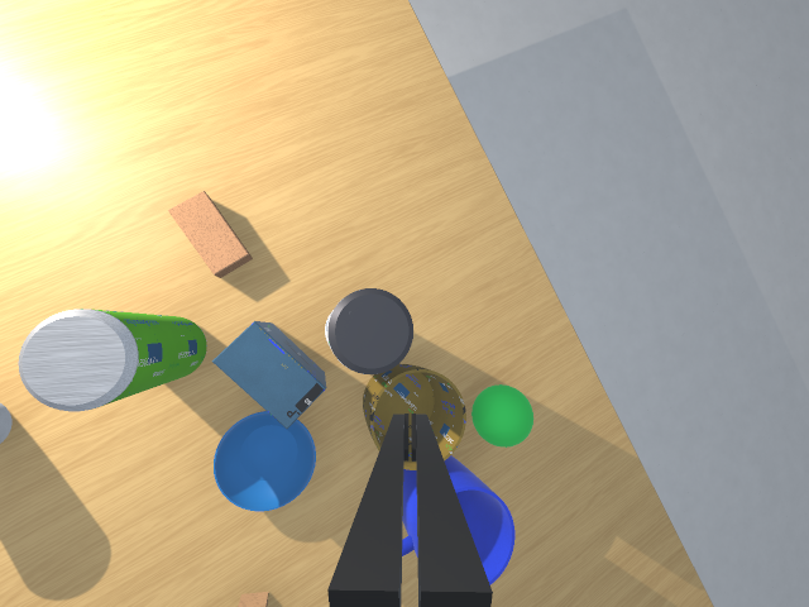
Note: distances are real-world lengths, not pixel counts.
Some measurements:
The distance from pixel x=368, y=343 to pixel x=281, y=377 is 0.07 m.
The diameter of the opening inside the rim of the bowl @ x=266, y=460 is 0.08 m.
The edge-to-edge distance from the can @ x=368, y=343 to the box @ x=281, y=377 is 0.02 m.
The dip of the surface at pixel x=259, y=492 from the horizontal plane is 44°.
